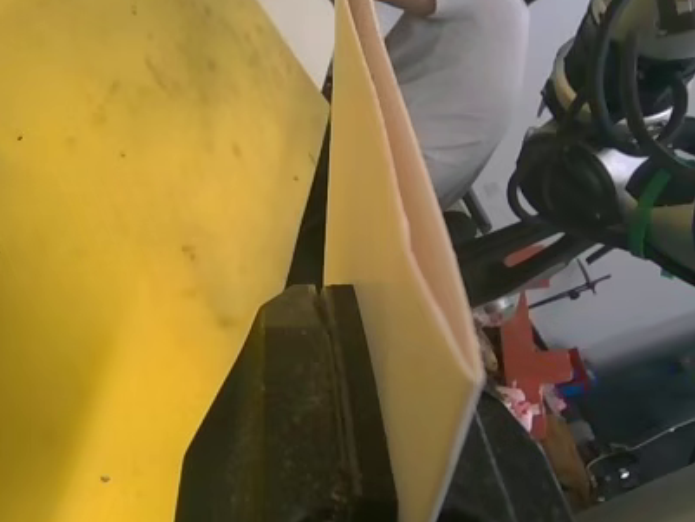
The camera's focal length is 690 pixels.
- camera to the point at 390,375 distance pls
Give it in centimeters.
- Approximately 6.5 cm.
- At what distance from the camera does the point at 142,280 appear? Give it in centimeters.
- Approximately 21.4 cm.
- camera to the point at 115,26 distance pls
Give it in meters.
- Approximately 0.260 m.
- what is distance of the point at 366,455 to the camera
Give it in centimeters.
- Approximately 6.2 cm.
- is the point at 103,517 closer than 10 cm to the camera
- No.
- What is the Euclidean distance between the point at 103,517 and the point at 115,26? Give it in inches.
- Approximately 7.3 in.
